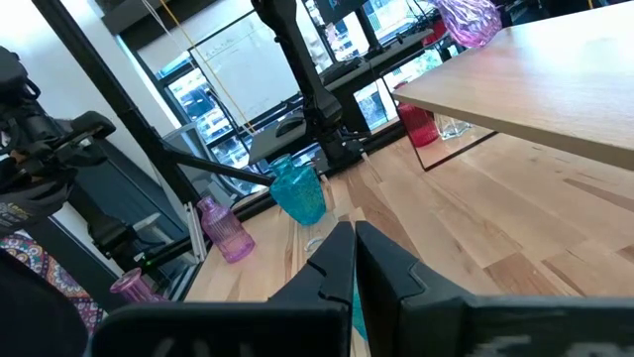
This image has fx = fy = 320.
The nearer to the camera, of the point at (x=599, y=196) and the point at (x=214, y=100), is the point at (x=599, y=196).
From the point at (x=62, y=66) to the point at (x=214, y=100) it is 1.3 m.
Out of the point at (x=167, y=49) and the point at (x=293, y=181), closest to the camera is the point at (x=293, y=181).
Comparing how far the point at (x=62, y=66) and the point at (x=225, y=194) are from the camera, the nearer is the point at (x=225, y=194).
